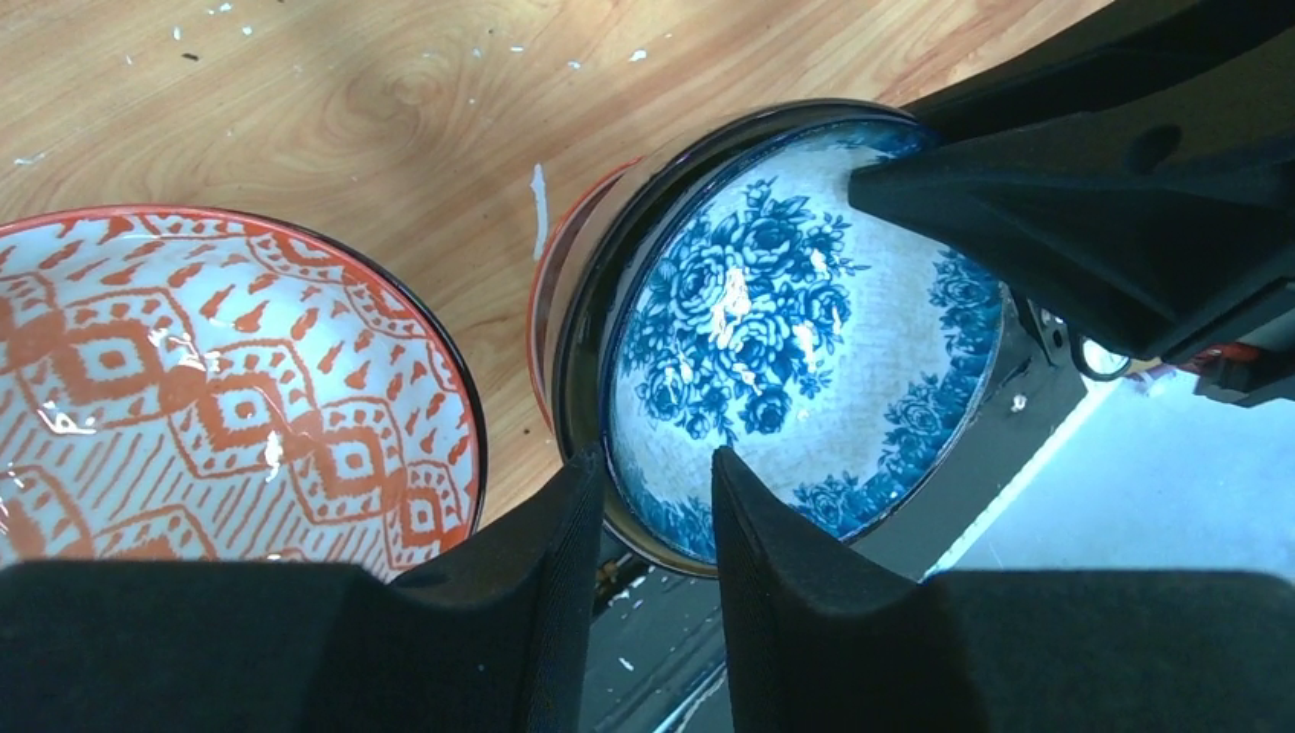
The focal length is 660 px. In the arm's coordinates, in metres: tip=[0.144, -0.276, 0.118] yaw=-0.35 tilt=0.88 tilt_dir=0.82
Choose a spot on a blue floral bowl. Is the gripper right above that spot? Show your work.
Blue floral bowl: at (807, 332)
Going straight down, the gripper lands at: (627, 441)
Offset right in the picture ≈ 0.064 m
Offset up in the picture ≈ 0.028 m
Picture right, in the arm's axes = (cos(yaw), sin(yaw)) = (cos(-0.35), sin(-0.35)) = (0.939, -0.343)
Picture up, in the arm's axes = (-sin(yaw), cos(yaw)) = (0.343, 0.939)
Move = offset right × picture right + offset up × picture up = 0.064 × (0.939, -0.343) + 0.028 × (0.343, 0.939) = (0.070, 0.004) m
New position = tip + move = (0.144, -0.276) + (0.070, 0.004) = (0.214, -0.272) m
Distance to move = √(0.070² + 0.004²) = 0.070 m
Lined up (within 0.02 m)? 0.070 ≥ 0.02, so no
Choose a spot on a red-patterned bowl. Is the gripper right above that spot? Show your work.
Red-patterned bowl: at (240, 405)
Going straight down, the gripper lands at: (627, 441)
Offset right in the picture ≈ -0.090 m
Offset up in the picture ≈ 0.007 m
Picture right, in the arm's axes = (cos(yaw), sin(yaw)) = (cos(-0.35), sin(-0.35)) = (0.939, -0.343)
Picture up, in the arm's axes = (-sin(yaw), cos(yaw)) = (0.343, 0.939)
Move = offset right × picture right + offset up × picture up = -0.090 × (0.939, -0.343) + 0.007 × (0.343, 0.939) = (-0.082, 0.037) m
New position = tip + move = (0.144, -0.276) + (-0.082, 0.037) = (0.062, -0.239) m
Distance to move = √((-0.082)² + 0.037²) = 0.090 m
Lined up (within 0.02 m)? 0.090 ≥ 0.02, so no
